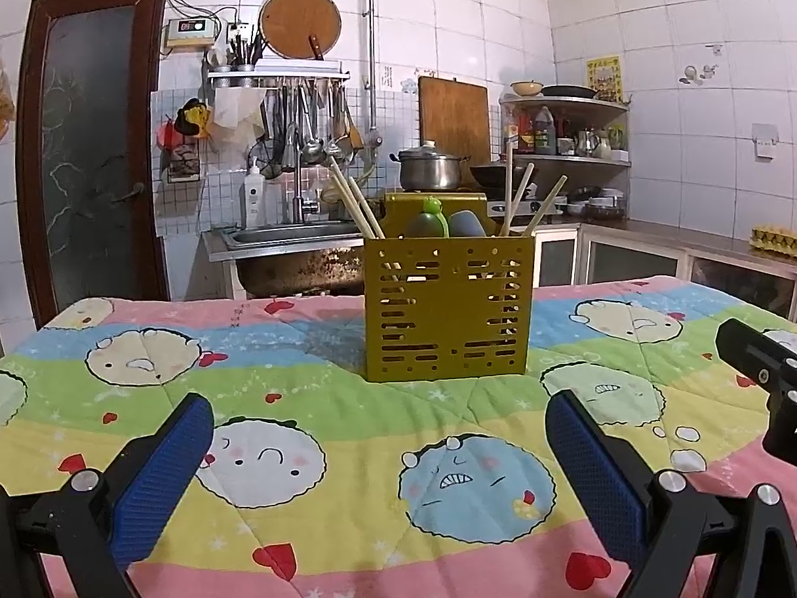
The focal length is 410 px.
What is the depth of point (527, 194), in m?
1.746
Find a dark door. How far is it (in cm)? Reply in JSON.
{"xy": [92, 148], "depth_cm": 125.6}
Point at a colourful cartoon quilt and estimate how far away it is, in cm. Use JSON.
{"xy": [259, 522], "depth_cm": 19.2}
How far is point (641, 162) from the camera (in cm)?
179.3
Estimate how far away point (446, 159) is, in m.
1.474
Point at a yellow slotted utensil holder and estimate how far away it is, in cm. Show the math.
Pixel: (446, 307)
Endpoints: (365, 307), (531, 305)
Size in the image = sqrt((531 - 365)^2 + (307 - 305)^2) = 166 px
Actual size ≈ 15.0 cm
Depth = focal length * actual size / size in the image = 410 * 15.0 / 166 = 37.0 cm
